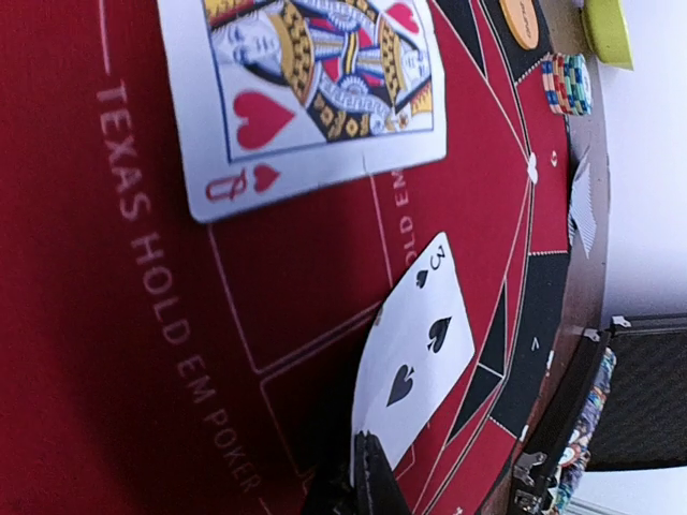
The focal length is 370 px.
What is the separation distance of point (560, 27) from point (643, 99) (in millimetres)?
235

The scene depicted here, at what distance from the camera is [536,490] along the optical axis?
225mm

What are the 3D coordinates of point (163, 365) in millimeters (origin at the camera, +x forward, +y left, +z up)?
(61, 35, -21)

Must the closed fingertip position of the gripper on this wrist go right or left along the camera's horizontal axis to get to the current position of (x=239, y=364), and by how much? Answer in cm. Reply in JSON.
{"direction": "left", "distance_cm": 2.4}

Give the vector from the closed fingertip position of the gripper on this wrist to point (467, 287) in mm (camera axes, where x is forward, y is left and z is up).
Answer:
(40, -43, 42)

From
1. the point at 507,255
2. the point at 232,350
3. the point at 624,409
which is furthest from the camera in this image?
the point at 624,409

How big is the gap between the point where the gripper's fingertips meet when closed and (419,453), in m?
0.048

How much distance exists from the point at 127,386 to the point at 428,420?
0.107 m

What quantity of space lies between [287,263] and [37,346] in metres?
0.053

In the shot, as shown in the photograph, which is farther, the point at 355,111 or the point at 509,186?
the point at 509,186

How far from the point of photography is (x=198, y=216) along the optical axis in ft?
0.200

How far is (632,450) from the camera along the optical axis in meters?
0.378

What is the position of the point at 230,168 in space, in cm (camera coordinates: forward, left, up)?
(6.3, 2.2, 1.6)

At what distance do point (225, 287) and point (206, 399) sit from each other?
0.024 m

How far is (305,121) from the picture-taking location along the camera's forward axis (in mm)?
72

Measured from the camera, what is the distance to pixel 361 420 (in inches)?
3.67

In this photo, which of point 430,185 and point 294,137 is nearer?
point 294,137

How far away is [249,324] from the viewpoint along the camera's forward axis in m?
0.073

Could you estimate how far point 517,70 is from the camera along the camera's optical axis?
0.153 metres

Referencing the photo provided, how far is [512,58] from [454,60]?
61 mm

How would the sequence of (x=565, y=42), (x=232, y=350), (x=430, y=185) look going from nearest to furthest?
(x=232, y=350), (x=430, y=185), (x=565, y=42)

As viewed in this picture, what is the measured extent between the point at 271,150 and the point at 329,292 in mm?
36

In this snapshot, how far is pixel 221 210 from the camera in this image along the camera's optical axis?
0.211 ft

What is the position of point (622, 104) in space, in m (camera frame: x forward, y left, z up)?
(0.360, -0.361, 0.198)

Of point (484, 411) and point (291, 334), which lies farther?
point (484, 411)

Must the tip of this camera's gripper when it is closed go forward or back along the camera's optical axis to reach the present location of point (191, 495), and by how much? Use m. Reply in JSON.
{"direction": "back", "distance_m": 0.027}

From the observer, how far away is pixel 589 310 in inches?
14.39
